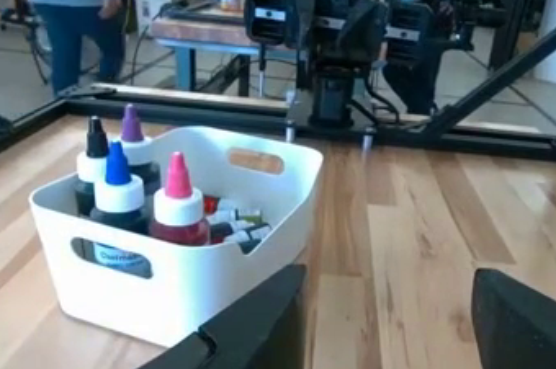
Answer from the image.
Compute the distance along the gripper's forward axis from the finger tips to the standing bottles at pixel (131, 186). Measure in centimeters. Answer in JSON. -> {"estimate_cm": 20.8}
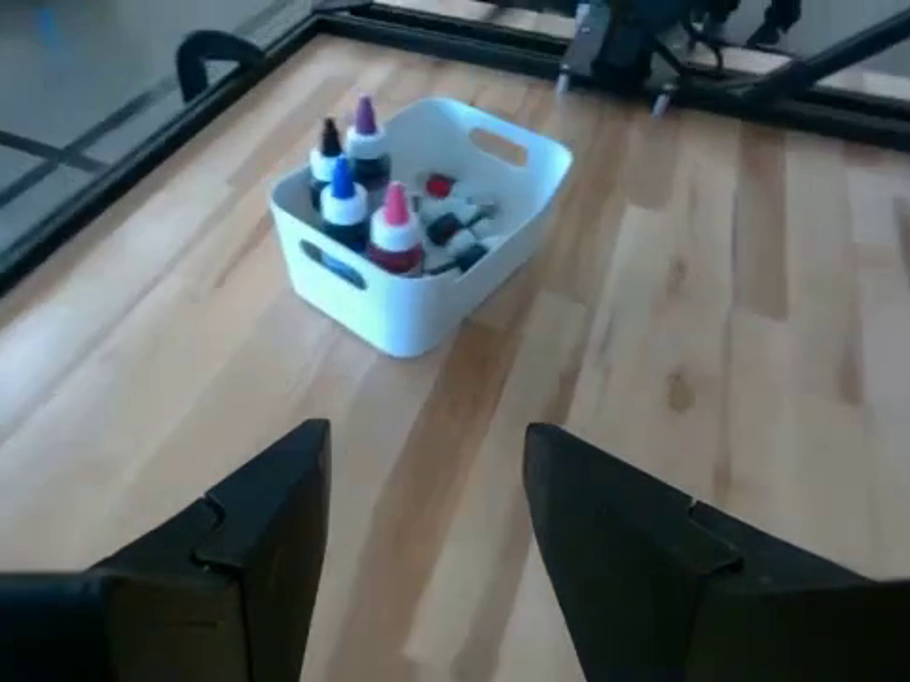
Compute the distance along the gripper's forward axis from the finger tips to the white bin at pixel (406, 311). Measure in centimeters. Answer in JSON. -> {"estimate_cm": 28.8}
